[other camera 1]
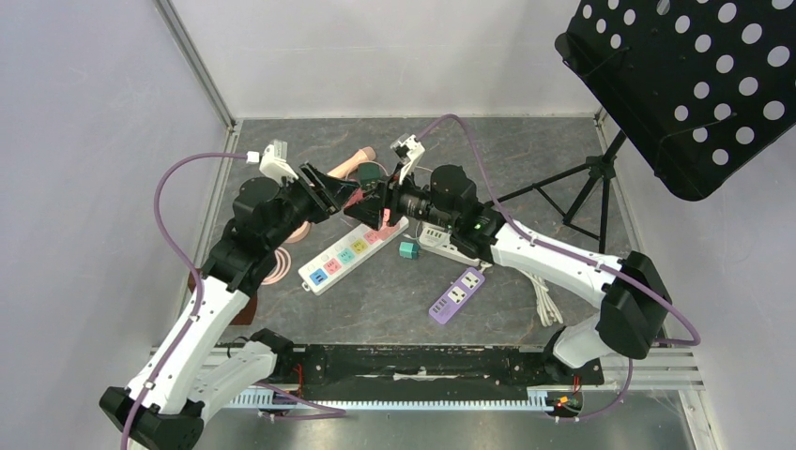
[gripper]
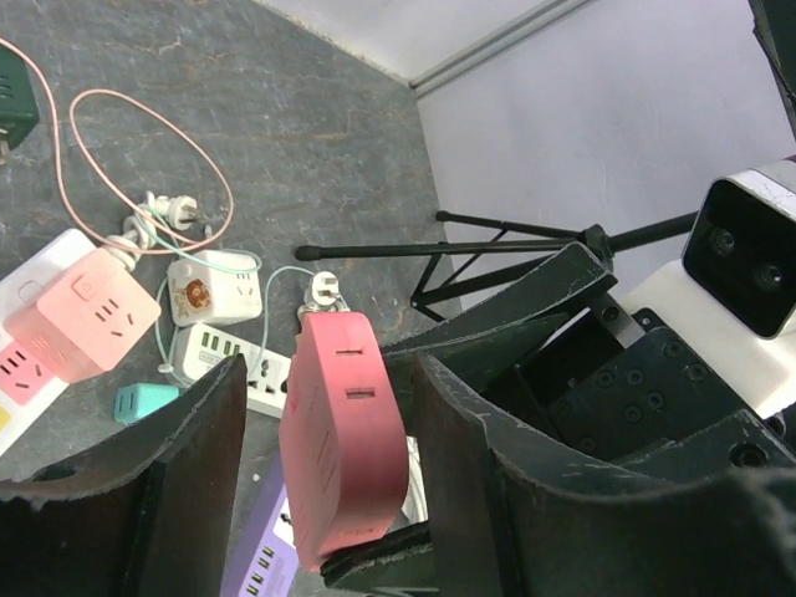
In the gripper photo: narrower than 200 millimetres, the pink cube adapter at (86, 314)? Yes
